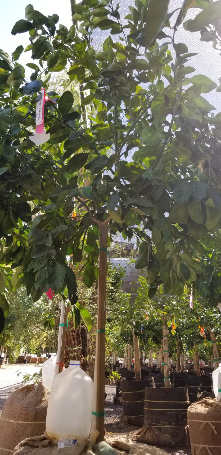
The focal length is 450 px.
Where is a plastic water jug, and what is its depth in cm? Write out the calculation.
Location: (70, 404)
Opposite edges: (66, 438), (76, 360)
Size in pixels = sqrt((76 - 66)^2 + (438 - 360)^2) = 79 px
Physical size ≈ 24.4 cm
Distance = focal length * physical size / size in pixels = 450 * 24.4 / 79 = 139.0 cm
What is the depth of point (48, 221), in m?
1.48
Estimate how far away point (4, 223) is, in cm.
153.3
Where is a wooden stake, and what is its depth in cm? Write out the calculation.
Location: (101, 340)
Opposite edges: (97, 440), (102, 224)
Size in pixels = sqrt((102 - 97)^2 + (440 - 224)^2) = 216 px
Physical size ≈ 71.0 cm
Distance = focal length * physical size / size in pixels = 450 * 71.0 / 216 = 147.9 cm
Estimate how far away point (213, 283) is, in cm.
239.0
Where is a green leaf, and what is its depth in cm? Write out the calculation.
Location: (85, 316)
Opposite edges: (78, 303), (91, 329)
Size in pixels = sqrt((91 - 78)^2 + (329 - 303)^2) = 29 px
Physical size ≈ 11.6 cm
Distance = focal length * physical size / size in pixels = 450 * 11.6 / 29 = 180.0 cm
